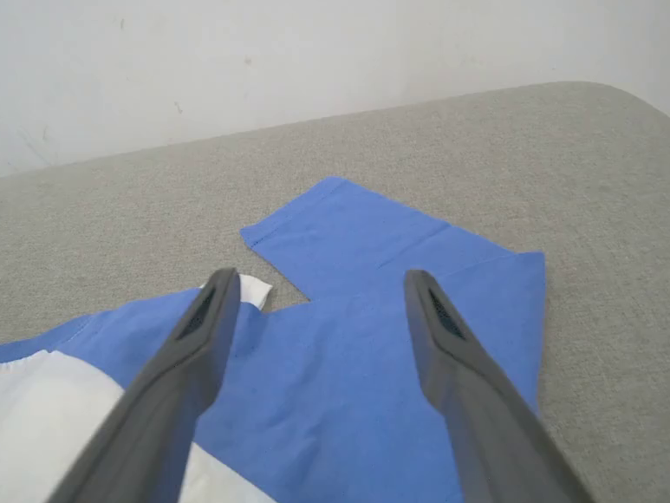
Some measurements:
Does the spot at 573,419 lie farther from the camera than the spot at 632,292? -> No
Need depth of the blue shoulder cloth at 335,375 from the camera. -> 23.4 cm
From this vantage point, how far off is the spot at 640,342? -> 23.0 cm
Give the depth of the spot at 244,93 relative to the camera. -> 61.9 cm
